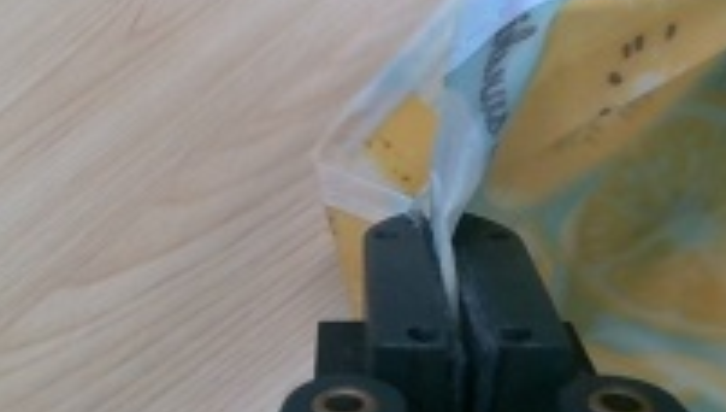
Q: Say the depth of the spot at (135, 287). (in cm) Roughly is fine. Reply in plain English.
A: 18 centimeters from the camera.
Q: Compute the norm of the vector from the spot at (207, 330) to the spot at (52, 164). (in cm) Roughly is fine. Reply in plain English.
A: 7 centimeters
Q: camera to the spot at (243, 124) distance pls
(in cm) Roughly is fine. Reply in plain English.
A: Roughly 20 centimeters from the viewpoint.
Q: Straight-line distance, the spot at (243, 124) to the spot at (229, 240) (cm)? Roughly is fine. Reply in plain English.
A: Just about 3 centimeters.
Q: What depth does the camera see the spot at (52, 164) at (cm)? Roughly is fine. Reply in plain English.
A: Roughly 20 centimeters from the viewpoint.
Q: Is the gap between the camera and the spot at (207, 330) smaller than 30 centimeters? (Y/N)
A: Y.
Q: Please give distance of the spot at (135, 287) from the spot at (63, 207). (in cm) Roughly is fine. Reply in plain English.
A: Just about 3 centimeters.
